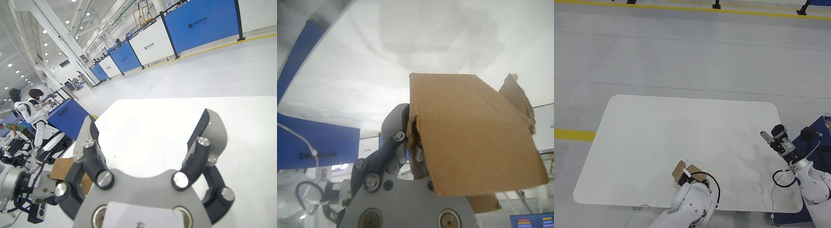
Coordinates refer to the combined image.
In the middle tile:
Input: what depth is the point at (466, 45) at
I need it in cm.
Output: 13.4
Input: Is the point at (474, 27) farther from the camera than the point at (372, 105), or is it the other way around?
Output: point at (372, 105)
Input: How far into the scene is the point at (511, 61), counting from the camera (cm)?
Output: 16.2
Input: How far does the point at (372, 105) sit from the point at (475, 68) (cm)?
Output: 26.4
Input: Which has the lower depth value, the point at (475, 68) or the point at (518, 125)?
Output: point at (518, 125)
